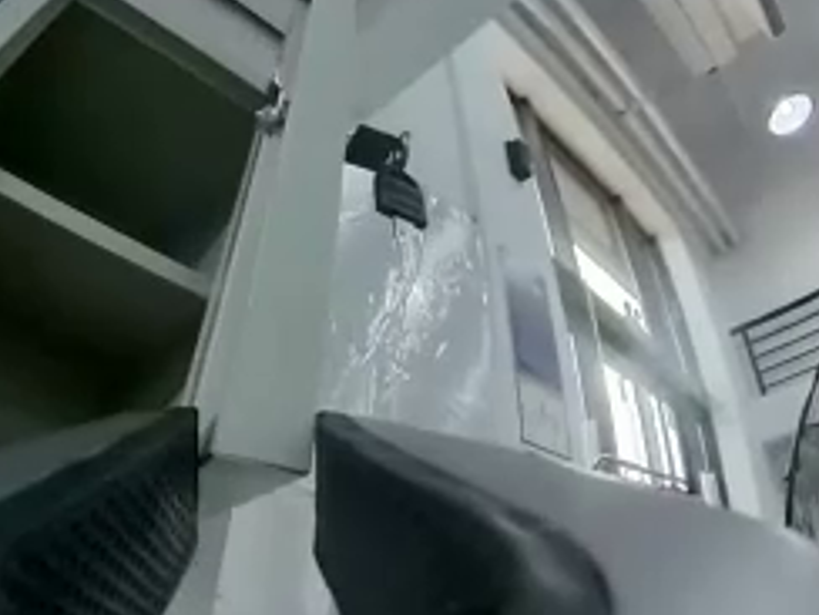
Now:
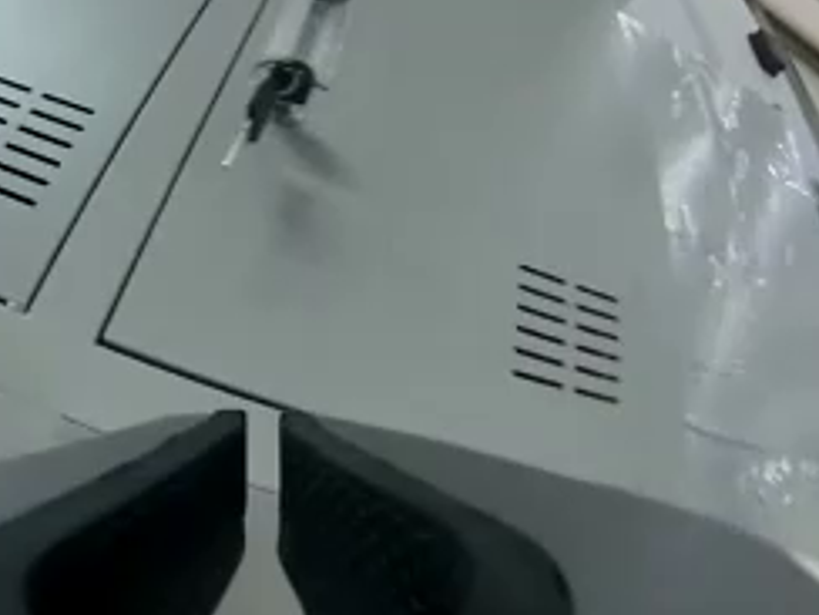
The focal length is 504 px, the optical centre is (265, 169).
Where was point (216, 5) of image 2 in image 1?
out of view
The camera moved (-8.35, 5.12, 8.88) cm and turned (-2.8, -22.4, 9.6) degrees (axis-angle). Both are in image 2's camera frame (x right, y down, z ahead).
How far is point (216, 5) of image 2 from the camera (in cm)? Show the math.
In image 1: out of view, so can't triangulate
Depth ≈ 29.8 cm
